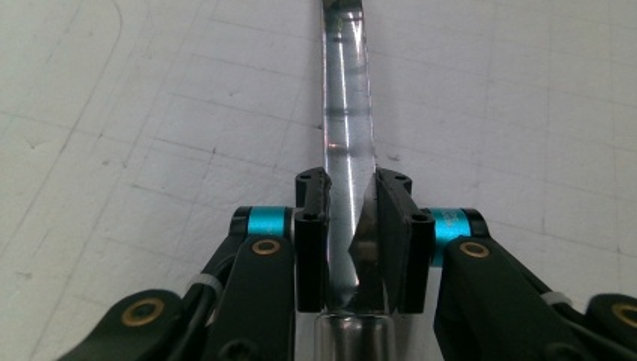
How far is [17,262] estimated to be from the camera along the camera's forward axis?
0.358 ft

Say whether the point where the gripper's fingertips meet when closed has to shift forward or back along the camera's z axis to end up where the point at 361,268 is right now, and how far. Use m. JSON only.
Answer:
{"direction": "back", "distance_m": 0.032}

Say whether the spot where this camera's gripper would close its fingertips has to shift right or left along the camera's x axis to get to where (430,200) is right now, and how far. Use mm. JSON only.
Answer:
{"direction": "right", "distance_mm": 30}

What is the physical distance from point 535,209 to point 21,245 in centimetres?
17.8

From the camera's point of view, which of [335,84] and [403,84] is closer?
[335,84]

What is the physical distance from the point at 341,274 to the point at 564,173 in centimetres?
9.4

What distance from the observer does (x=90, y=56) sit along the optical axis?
0.14m

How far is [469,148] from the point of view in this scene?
0.12 meters

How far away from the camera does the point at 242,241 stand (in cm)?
7.4

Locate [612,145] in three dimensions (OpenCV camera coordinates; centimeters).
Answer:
(10.9, -1.3, 12.1)

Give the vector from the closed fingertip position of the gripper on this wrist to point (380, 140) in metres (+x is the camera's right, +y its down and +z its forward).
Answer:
(0.014, -0.022, 0.008)

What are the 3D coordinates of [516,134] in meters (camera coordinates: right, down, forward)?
(0.074, -0.017, 0.122)

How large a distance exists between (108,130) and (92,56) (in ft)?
0.12

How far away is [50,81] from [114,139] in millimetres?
41

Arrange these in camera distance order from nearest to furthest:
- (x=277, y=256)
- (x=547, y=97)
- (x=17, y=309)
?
1. (x=277, y=256)
2. (x=17, y=309)
3. (x=547, y=97)

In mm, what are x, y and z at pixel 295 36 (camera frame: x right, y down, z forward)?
(-10, -61, 138)

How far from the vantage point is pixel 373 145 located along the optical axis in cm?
10.2

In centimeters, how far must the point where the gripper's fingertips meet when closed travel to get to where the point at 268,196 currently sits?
2.8

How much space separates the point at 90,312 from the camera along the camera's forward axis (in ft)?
0.34

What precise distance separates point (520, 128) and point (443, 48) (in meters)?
0.04

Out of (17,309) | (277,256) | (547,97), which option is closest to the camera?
(277,256)

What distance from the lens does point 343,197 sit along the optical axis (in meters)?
0.09

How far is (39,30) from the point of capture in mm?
140

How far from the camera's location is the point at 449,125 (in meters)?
0.12

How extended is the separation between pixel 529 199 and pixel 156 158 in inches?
5.32

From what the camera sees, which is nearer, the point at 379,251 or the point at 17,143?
the point at 379,251

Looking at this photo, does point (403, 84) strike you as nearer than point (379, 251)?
No
